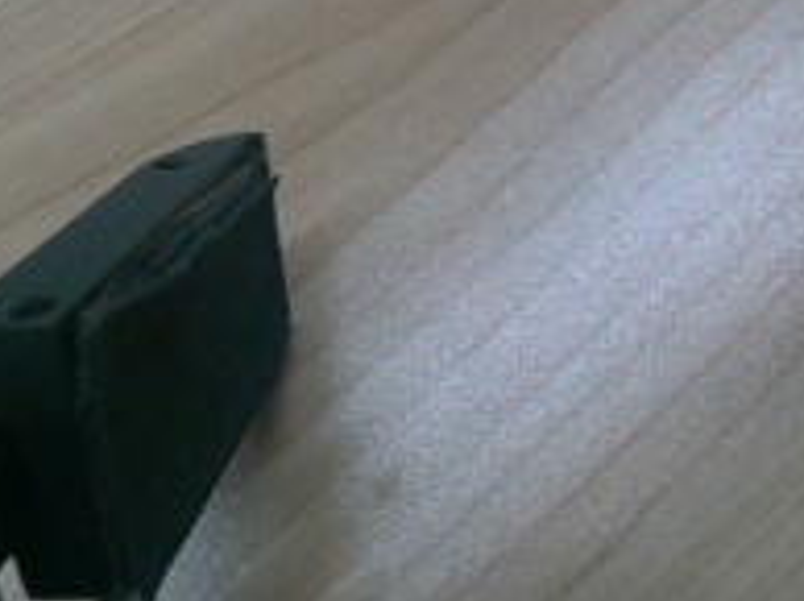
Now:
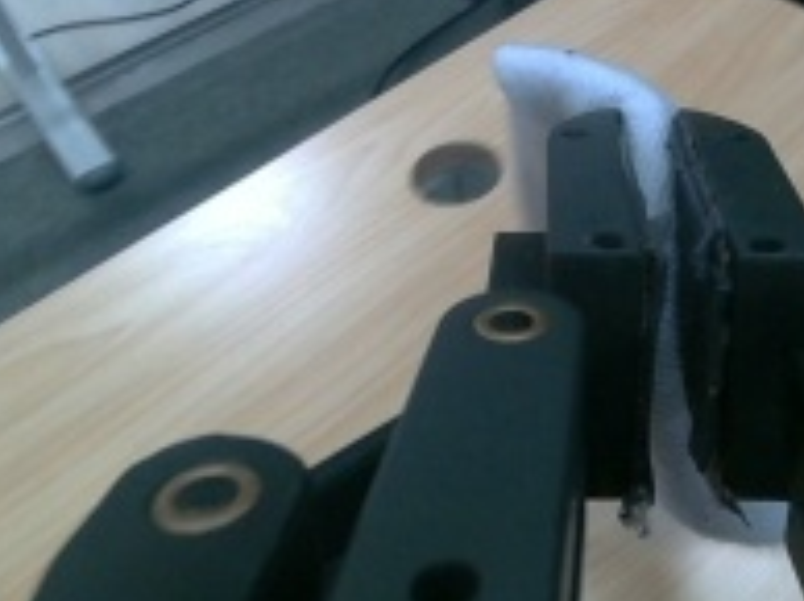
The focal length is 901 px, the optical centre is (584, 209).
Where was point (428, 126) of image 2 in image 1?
out of view
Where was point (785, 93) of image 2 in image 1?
out of view
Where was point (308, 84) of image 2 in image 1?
out of view
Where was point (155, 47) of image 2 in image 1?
out of view
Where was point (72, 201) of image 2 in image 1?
out of view
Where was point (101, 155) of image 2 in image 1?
out of view
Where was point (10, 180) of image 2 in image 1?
out of view
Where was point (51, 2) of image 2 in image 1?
out of view
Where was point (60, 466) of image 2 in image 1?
out of view
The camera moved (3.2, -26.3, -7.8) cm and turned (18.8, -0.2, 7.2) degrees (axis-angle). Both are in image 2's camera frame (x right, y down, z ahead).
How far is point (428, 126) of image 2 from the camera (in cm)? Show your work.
Same point in image 1: out of view, so can't triangulate
Estimated depth ≈ 51.1 cm
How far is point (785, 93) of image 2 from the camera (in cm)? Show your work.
Same point in image 1: out of view, so can't triangulate
Estimated depth ≈ 50.9 cm
